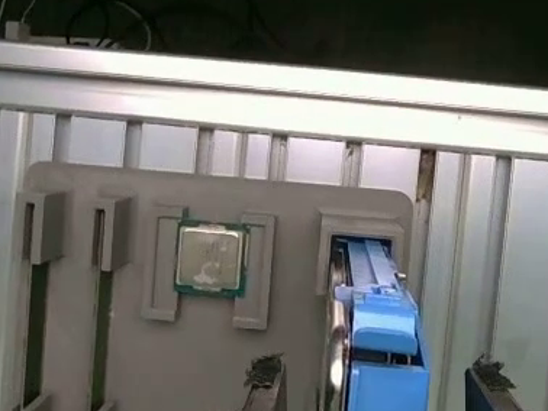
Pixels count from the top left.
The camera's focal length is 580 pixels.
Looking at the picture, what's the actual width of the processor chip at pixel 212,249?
33 millimeters
